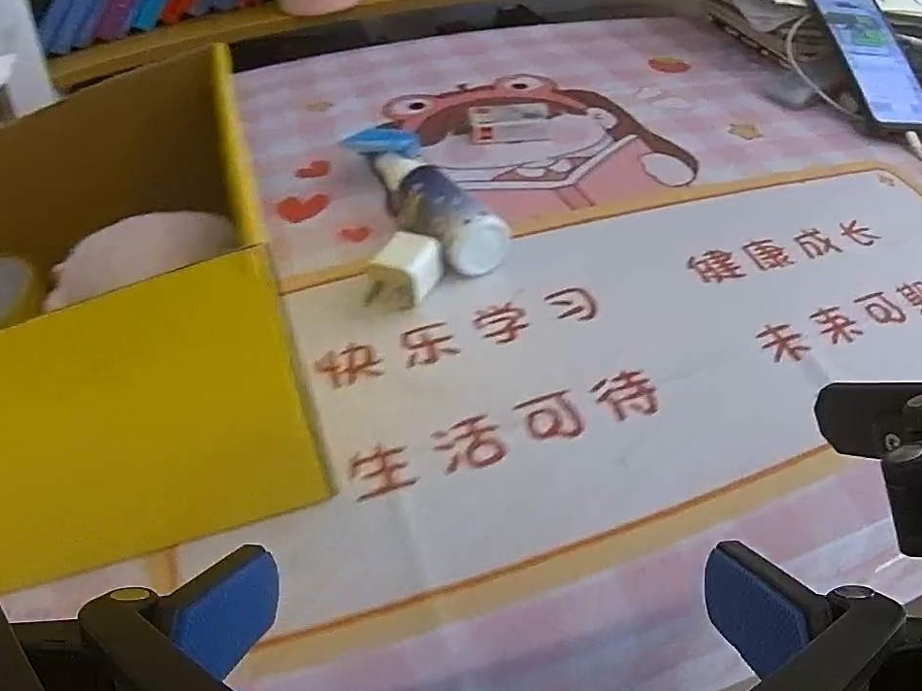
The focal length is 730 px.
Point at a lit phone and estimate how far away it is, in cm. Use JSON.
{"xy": [871, 58], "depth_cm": 50.6}
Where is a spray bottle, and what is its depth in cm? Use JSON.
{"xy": [439, 199], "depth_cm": 37.0}
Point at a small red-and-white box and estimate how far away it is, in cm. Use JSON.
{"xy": [509, 126], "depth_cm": 49.6}
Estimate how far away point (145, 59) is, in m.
0.594
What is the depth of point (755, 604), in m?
0.109
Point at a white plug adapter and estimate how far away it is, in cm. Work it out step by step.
Position in the image: (407, 272)
Opposite edges: (397, 307), (414, 234)
Span in the image = √((414 - 397)² + (307 - 234)²) = 75 px
Physical span ≈ 3.7 cm
Depth = focal length · physical span / span in the image = 730 · 3.7 / 75 = 36.0 cm
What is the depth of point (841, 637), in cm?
7.9
